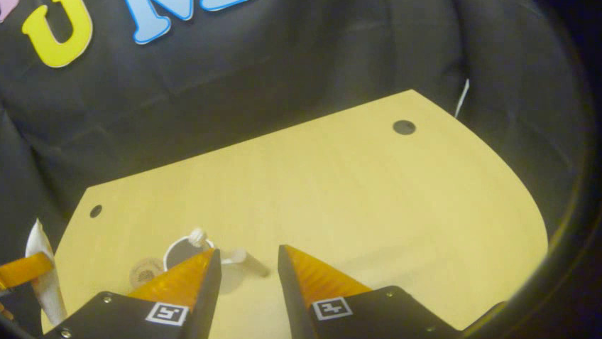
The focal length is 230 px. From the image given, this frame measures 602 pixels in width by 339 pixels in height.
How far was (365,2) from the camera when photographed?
436 mm

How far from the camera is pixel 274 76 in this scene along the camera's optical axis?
0.534 metres

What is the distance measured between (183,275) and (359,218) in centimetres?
30.1

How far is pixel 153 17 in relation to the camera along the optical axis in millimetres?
342

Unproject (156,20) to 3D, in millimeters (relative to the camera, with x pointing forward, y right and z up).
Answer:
(351, -326, 408)

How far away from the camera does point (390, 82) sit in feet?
2.030

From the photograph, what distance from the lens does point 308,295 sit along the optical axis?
0.094 meters

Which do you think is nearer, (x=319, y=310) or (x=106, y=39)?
(x=319, y=310)

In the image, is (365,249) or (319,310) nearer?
(319,310)

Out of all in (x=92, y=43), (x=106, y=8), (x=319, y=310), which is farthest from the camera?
(x=92, y=43)

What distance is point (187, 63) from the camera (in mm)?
453

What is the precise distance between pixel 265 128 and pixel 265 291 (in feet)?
1.600

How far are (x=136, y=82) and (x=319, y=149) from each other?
1.703 ft

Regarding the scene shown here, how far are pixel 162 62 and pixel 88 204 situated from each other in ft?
1.805

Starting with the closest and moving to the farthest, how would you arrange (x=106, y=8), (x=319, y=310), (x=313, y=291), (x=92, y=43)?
(x=319, y=310) < (x=313, y=291) < (x=106, y=8) < (x=92, y=43)

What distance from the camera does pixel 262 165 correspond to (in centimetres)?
49.6

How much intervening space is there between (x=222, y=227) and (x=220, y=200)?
7.5 centimetres

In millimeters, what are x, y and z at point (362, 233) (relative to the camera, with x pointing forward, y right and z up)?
(335, 100, -113)

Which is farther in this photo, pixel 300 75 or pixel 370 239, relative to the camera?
pixel 300 75

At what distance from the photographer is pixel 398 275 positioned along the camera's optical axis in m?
0.269

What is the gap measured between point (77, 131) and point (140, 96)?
328 millimetres

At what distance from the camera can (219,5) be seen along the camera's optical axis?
368 mm

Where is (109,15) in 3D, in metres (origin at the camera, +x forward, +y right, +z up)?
(0.288, -0.462, 0.449)
